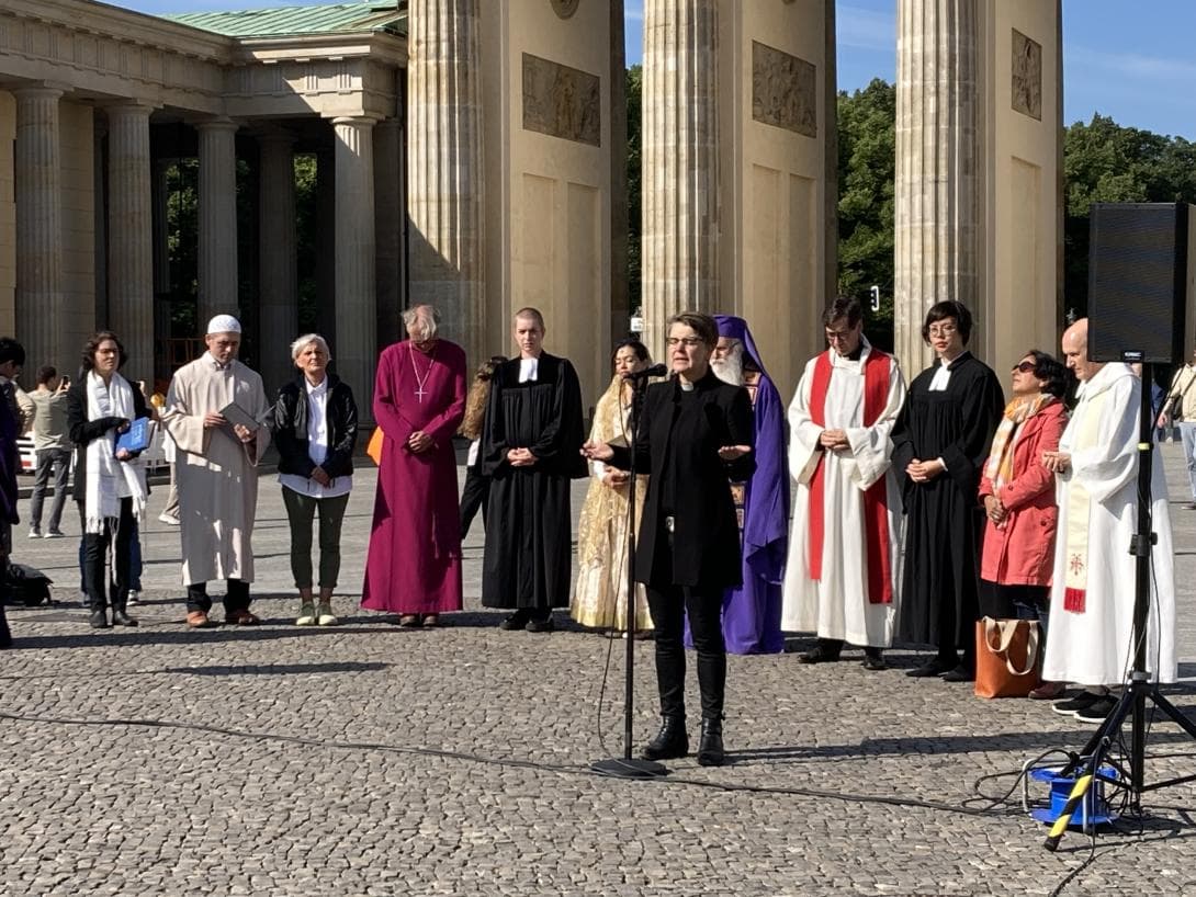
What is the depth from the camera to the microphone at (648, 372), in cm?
925.0
